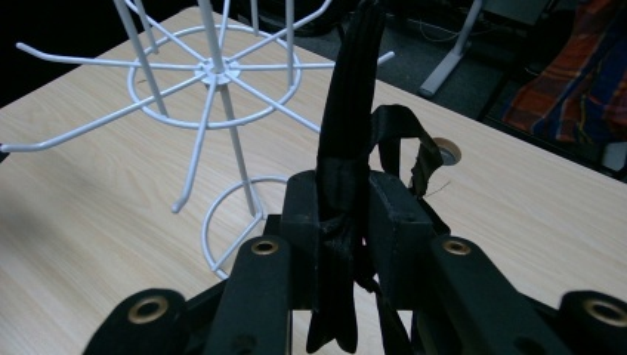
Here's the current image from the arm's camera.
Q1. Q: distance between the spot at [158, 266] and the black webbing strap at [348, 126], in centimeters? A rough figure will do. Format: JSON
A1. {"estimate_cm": 31}

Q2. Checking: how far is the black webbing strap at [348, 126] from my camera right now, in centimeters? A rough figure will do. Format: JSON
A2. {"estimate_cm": 9}

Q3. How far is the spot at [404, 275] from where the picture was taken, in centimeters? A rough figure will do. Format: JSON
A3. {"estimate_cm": 8}

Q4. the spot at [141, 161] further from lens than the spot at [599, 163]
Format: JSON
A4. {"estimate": false}

